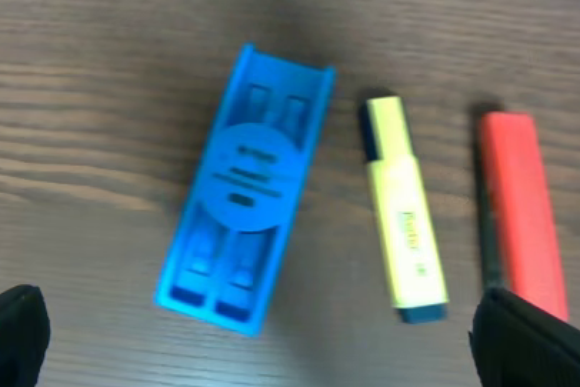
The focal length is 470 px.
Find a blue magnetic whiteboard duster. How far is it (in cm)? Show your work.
Pixel: (222, 263)
Edge pixels: (205, 320), (283, 60)
Apparent size = √((283 - 205)² + (320 - 60)²) = 271 px
Physical size ≈ 14.3 cm
Distance from the camera = focal length · physical size / apparent size = 470 · 14.3 / 271 = 24.8 cm
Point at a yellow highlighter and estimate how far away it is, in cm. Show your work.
Pixel: (400, 203)
Edge pixels: (379, 97), (424, 321)
Apparent size = √((424 - 379)² + (321 - 97)²) = 228 px
Physical size ≈ 11.5 cm
Distance from the camera = focal length · physical size / apparent size = 470 · 11.5 / 228 = 23.7 cm
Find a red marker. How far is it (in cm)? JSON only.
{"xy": [507, 140], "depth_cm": 22.8}
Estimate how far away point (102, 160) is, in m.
0.259
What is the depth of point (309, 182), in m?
0.255
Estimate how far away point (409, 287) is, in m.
0.228
